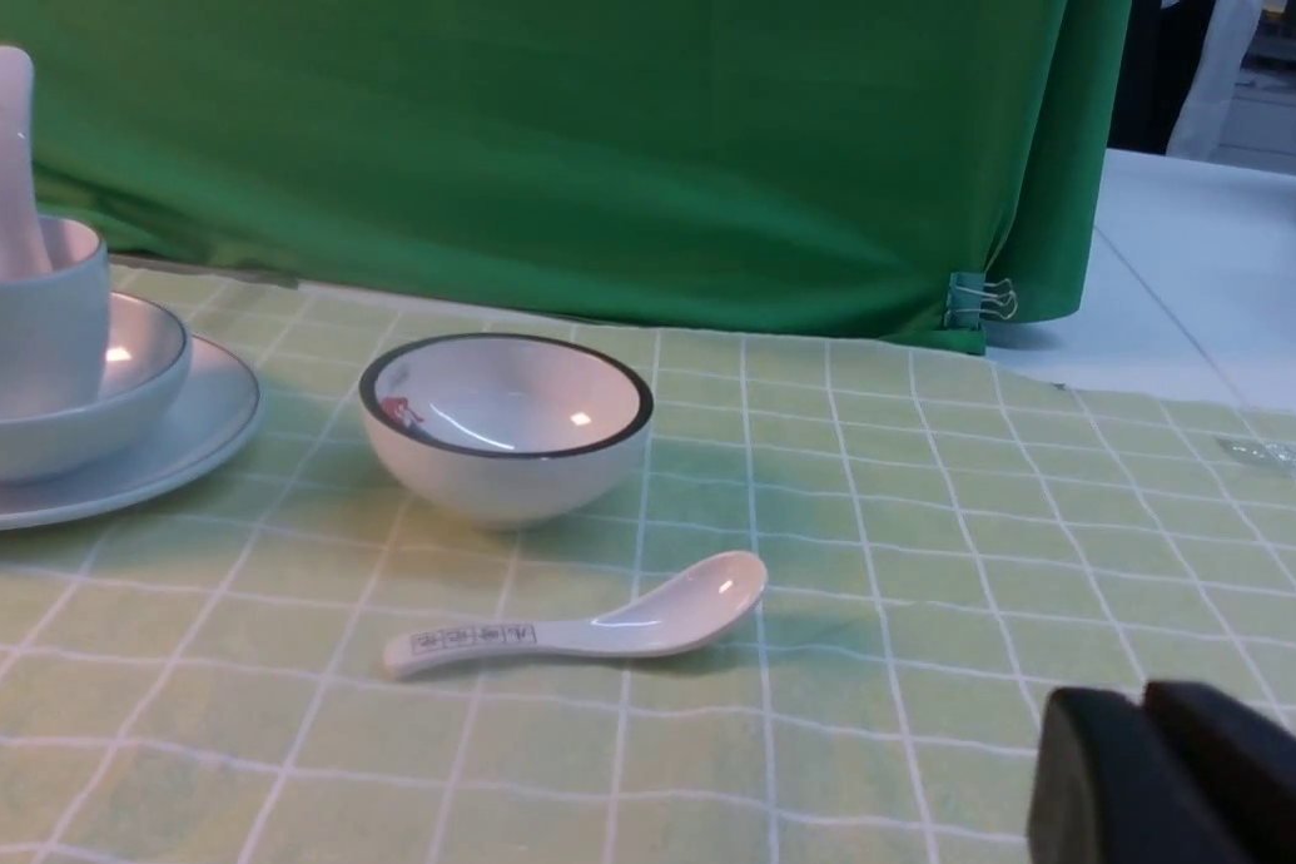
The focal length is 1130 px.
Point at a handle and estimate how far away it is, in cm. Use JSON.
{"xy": [417, 653], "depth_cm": 34.5}
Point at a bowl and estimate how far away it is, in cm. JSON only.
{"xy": [506, 415], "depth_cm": 45.5}
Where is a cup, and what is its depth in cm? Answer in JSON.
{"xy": [0, 339], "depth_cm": 39.3}
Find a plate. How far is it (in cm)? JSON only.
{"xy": [205, 427], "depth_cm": 44.4}
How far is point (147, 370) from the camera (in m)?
0.446
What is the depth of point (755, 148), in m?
0.610
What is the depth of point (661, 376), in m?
0.560
